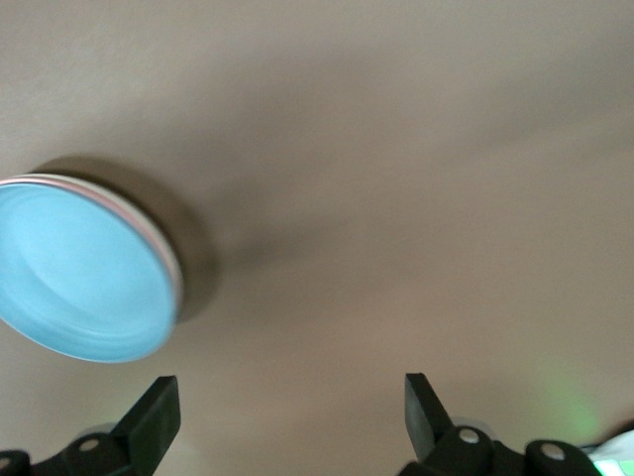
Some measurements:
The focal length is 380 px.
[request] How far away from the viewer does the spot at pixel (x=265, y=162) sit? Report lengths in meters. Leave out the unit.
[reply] 0.321
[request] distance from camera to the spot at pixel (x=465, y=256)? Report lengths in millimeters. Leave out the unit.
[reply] 352
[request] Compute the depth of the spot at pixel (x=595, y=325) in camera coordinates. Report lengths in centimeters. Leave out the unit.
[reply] 38.0
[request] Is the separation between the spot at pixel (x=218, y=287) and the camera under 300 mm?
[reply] No
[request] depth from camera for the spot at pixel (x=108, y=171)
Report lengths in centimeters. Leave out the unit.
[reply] 33.4
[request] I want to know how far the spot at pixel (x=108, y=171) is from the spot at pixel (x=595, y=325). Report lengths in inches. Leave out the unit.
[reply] 19.2
